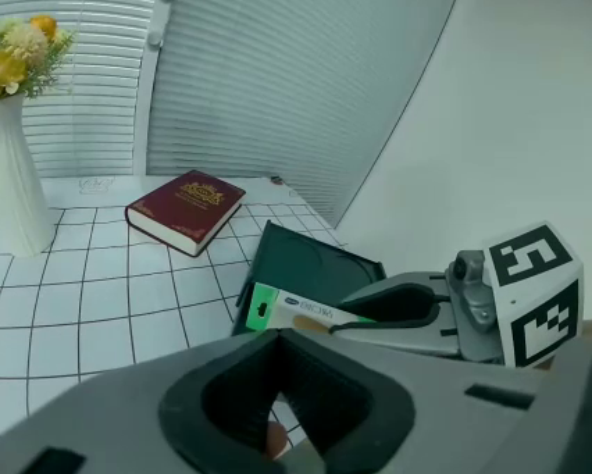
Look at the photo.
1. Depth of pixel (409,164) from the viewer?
97.5 centimetres
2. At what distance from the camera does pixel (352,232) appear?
128.9 centimetres
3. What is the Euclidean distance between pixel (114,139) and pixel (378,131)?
106.4 centimetres
